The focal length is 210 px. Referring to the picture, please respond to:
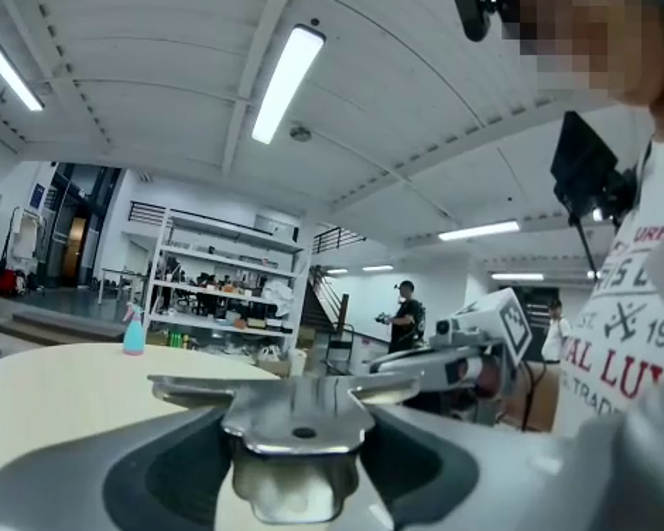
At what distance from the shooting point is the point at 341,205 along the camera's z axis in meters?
3.57

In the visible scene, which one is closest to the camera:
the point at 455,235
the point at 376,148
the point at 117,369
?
the point at 117,369

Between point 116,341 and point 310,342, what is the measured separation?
308.2 cm

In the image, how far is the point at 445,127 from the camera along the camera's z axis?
187.9 centimetres

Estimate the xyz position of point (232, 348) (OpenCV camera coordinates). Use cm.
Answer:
(-133.4, 111.4, 252.6)

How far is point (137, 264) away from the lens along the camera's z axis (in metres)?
5.10

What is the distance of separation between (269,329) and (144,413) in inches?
98.84

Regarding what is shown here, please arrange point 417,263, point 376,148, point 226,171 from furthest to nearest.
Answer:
point 417,263 > point 226,171 > point 376,148

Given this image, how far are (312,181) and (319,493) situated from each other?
11.155 feet

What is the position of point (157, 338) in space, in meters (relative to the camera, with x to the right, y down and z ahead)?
(-1.862, 0.744, 1.719)

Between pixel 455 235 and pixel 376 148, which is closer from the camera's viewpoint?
pixel 376 148

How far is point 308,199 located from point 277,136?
1368 mm

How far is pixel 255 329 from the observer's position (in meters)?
2.50

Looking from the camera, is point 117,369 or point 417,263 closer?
point 117,369

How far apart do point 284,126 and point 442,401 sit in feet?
8.44

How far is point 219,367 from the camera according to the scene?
686 millimetres

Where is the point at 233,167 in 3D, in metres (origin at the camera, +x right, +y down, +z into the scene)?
(-1.353, -1.475, 2.803)

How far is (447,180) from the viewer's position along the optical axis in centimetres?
260.5

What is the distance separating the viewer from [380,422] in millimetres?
81

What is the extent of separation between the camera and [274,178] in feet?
10.24

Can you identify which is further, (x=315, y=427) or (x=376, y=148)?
(x=376, y=148)

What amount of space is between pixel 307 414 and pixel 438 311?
18.010ft

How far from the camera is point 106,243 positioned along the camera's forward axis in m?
3.89
